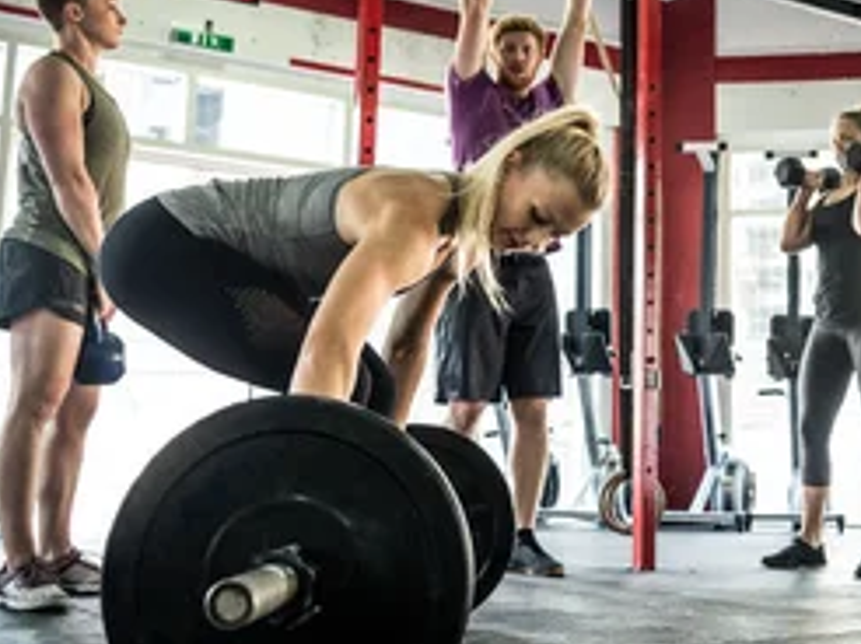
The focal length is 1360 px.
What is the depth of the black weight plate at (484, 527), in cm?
205.7
